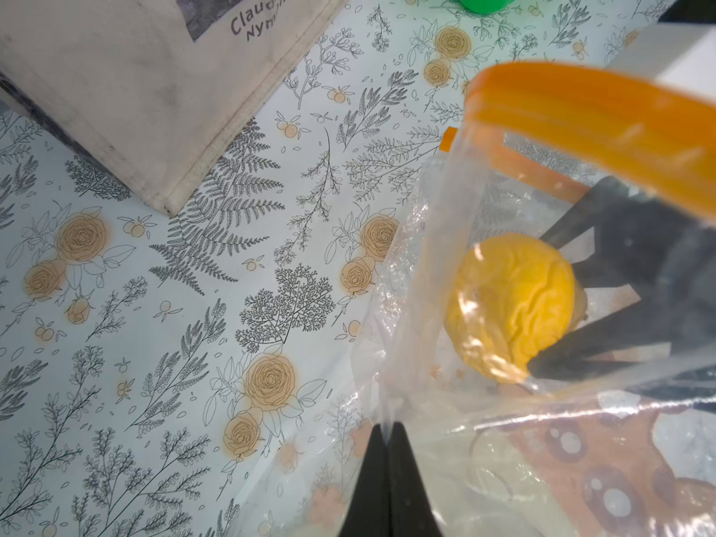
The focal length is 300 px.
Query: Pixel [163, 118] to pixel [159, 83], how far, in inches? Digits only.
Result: 0.9
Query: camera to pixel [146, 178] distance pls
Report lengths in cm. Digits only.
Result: 24.7
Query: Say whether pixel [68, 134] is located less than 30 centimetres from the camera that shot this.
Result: yes
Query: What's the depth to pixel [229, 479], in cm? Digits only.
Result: 24.2
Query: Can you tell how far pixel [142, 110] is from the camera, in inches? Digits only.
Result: 8.4
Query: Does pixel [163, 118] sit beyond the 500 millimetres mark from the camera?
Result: no
